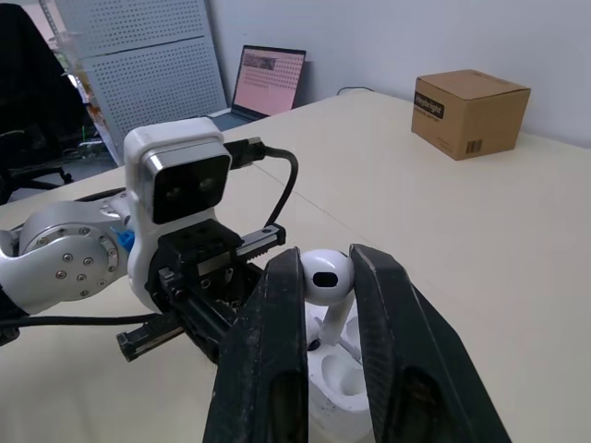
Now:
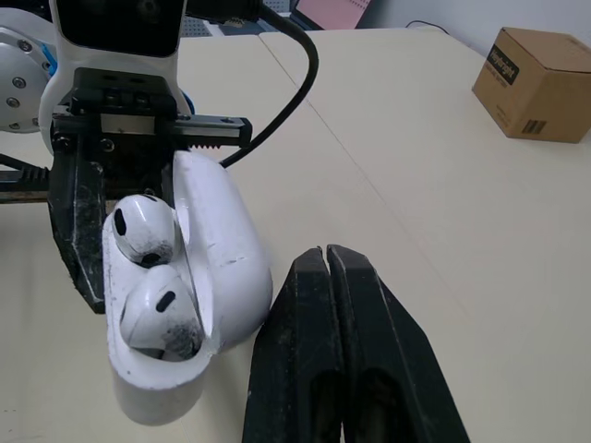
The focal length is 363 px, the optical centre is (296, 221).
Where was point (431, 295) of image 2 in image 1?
[449, 314]
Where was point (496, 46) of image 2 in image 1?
[418, 92]
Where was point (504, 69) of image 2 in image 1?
[432, 108]
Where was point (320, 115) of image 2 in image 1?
[294, 189]
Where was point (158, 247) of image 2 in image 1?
moved
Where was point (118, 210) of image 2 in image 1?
moved
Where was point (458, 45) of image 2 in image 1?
[385, 98]
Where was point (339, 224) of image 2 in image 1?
hidden
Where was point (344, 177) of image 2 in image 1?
[334, 235]
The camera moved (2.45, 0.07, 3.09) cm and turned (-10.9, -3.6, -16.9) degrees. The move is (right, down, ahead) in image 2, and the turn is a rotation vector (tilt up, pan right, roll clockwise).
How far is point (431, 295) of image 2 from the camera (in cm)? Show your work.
Same point in image 1: (449, 314)
Lens distortion: small
Without the rotation = (449, 314) rotated by (10.9, 3.6, 16.9) degrees = (446, 288)
Disparity in x = 446 - 431 = 15 px
Pixels from centre = 446 - 296 = 150 px
Depth = (focal length · move right - pixels from centre · move ahead) / disparity = (363 · 2.45 - 150 · 3.09) / 15 = (889.35 - 463.5) / 15 = 425.85 / 15 = 28.4 cm
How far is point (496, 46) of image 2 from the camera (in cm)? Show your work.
Same point in image 1: (418, 92)
Lens distortion: small
Without the rotation = (418, 92) rotated by (10.9, 3.6, 16.9) degrees = (502, 55)
Disparity in y = 55 - 46 = 9 px, too small to triangulate
Depth ≈ 49.6 cm
